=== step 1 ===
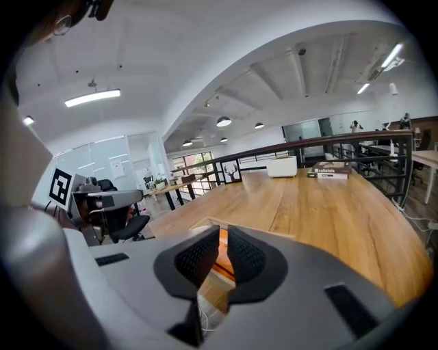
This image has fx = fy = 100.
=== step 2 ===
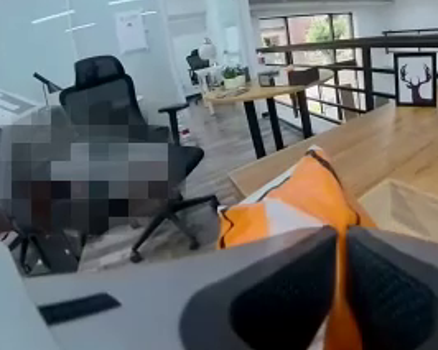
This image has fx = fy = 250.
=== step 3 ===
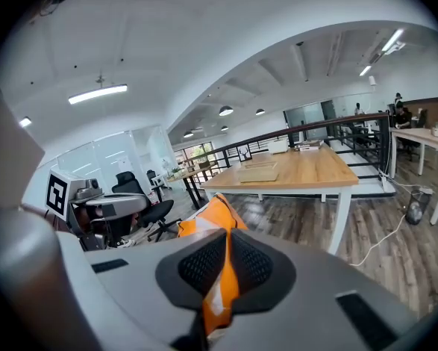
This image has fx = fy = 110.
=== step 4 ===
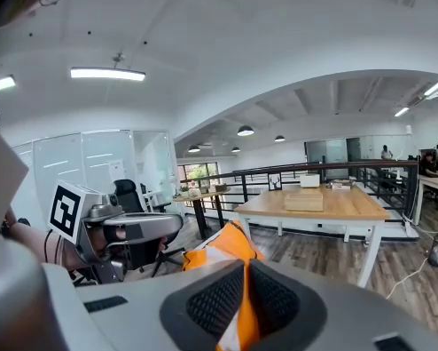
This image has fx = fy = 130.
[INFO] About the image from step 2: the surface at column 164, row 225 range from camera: 1.96 m
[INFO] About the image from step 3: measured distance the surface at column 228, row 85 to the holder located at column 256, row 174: 5.01 m
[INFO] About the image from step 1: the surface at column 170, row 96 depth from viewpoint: 2.25 m
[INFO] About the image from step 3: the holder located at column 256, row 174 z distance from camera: 0.60 m
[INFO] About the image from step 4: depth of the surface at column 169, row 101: 3.69 m
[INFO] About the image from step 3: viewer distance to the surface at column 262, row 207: 1.55 m
